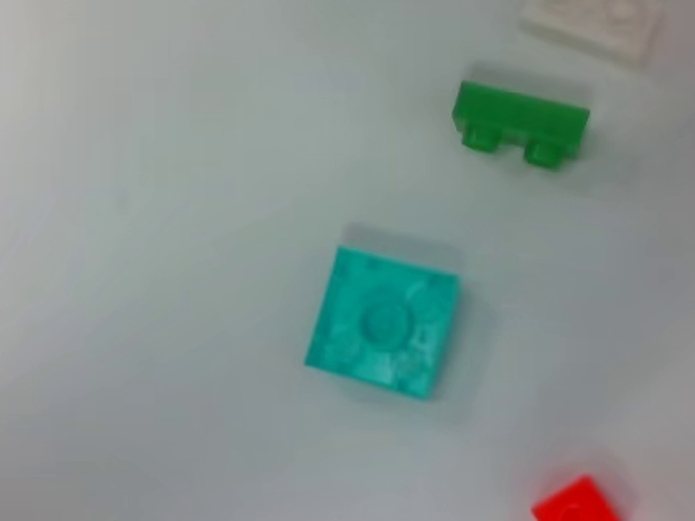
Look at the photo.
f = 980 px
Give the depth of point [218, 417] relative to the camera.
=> 256 millimetres.
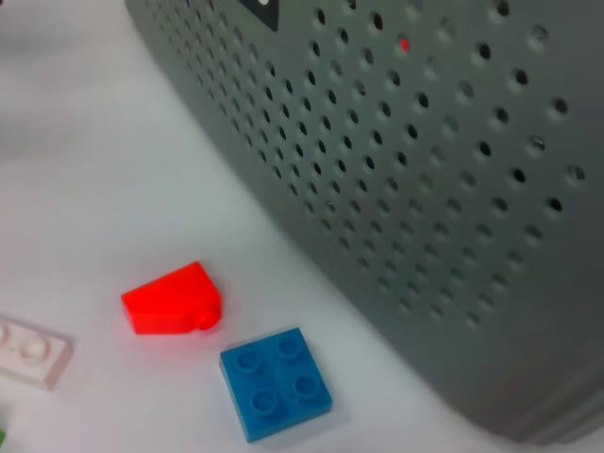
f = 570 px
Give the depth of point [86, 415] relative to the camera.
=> 192 millimetres.
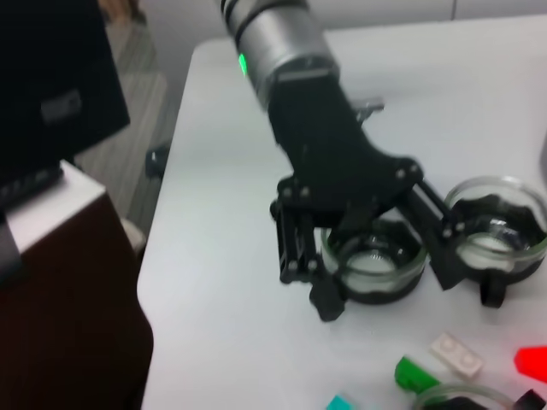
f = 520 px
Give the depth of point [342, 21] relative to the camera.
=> 675 millimetres.
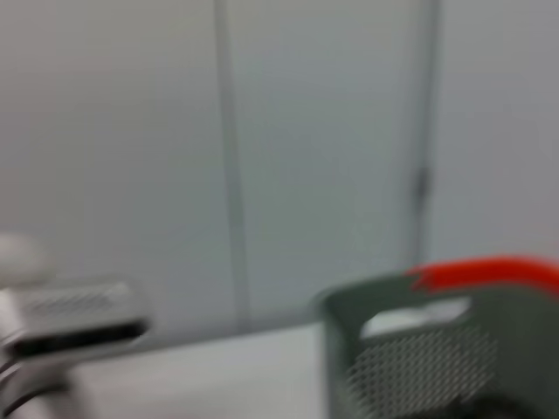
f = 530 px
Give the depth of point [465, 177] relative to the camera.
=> 693 millimetres.
